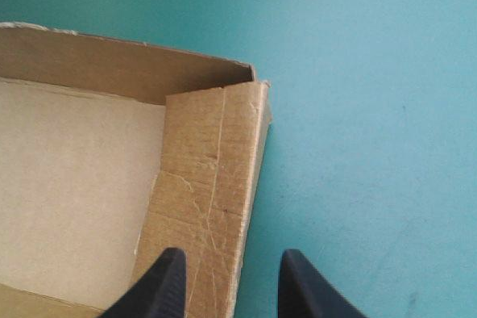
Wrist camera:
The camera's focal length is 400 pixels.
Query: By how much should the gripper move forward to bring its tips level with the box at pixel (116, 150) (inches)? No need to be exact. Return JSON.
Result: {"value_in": 8}
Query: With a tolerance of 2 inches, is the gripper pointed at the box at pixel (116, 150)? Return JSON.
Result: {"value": false}
